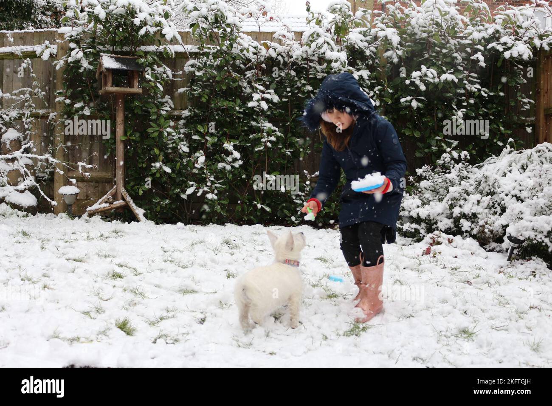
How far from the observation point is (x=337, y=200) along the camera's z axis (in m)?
5.87

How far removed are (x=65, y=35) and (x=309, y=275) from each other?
15.3 ft

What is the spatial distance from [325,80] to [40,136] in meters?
4.97

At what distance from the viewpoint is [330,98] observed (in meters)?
2.76

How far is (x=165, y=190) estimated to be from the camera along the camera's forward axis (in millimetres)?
6012

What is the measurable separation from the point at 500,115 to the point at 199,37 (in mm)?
4232

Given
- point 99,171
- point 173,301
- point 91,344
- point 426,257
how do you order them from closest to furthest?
point 91,344 < point 173,301 < point 426,257 < point 99,171

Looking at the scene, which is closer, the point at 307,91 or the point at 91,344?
the point at 91,344

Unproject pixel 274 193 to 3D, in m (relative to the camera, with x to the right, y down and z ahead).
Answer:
(-0.01, -0.14, 5.96)

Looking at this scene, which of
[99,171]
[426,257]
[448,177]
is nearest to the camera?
[426,257]

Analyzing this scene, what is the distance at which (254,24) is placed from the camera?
776 cm

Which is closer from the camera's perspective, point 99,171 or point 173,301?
point 173,301

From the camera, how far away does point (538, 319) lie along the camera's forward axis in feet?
8.98

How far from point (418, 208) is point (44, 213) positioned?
5.17 m

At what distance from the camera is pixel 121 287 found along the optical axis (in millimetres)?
3264

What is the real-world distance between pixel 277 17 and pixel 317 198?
4.04 m

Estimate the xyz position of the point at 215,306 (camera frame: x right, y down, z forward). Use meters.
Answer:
(-0.42, 0.72, 2.97)

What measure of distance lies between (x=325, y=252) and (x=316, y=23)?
310cm

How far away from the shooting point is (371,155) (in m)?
2.87

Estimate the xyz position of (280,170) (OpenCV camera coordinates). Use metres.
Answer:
(0.06, -0.46, 6.04)

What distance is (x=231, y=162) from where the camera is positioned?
18.9ft

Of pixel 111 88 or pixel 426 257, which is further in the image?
pixel 111 88
